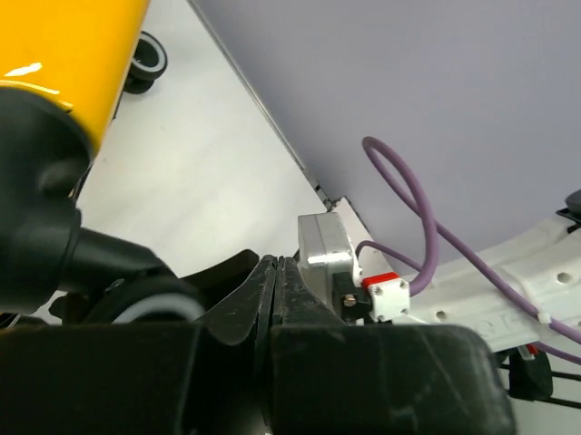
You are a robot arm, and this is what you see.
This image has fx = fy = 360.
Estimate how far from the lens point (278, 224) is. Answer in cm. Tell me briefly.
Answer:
The depth of point (278, 224) is 53.3cm.
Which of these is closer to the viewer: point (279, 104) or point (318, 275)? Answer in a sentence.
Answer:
Point (279, 104) and point (318, 275) differ in depth, and the closer of them is point (318, 275).
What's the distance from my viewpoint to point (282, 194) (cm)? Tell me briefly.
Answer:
Looking through the camera, point (282, 194) is about 56.5cm away.
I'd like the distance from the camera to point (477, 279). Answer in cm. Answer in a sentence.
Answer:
From the look of it, point (477, 279) is 27.4cm from the camera.
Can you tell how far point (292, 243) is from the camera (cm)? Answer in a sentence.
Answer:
Seen from the camera, point (292, 243) lies at a depth of 54.4cm.
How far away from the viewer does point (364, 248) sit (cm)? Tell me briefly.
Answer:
The camera sees point (364, 248) at a depth of 67.3cm.
